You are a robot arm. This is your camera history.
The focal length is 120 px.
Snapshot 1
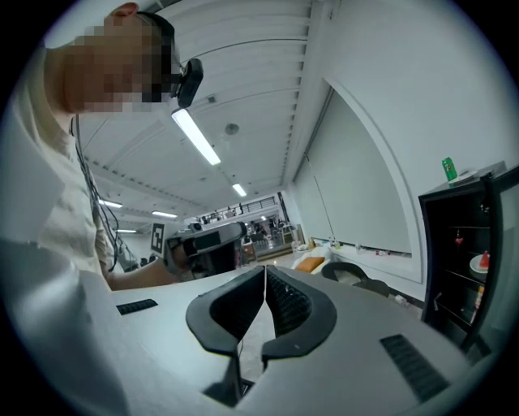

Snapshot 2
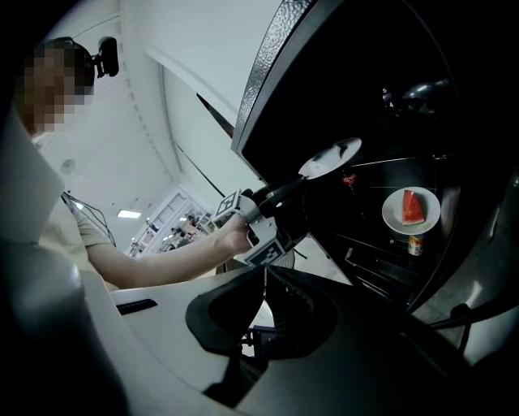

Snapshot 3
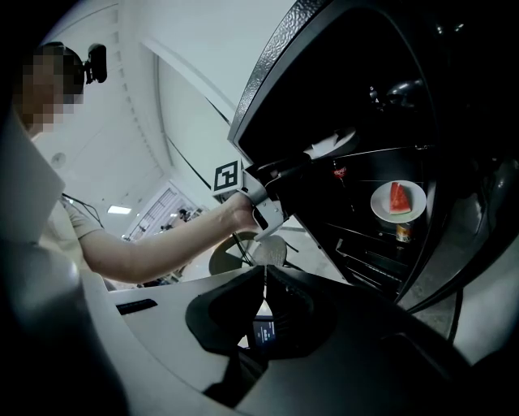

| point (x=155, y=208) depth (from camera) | 11.8 feet |
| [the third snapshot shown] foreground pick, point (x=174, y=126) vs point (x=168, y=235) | point (x=168, y=235) |
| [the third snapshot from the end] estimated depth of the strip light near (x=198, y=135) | 4.5 feet |
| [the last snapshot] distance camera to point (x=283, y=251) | 2.7 feet |
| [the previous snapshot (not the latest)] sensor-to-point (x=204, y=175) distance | 6.8 feet |
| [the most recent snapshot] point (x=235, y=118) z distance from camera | 0.6 feet |
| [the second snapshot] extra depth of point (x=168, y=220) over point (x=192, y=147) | 7.7 feet |
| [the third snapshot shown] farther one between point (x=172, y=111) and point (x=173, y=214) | point (x=173, y=214) |
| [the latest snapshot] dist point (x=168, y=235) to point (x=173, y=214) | 16.5 feet |
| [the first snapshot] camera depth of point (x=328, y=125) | 5.0 feet |
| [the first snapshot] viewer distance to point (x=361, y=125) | 3.1 feet |
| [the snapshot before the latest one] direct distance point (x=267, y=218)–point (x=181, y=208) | 16.9 feet |
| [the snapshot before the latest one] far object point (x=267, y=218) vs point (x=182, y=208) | point (x=182, y=208) |
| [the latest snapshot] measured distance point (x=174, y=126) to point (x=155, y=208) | 12.1 feet |
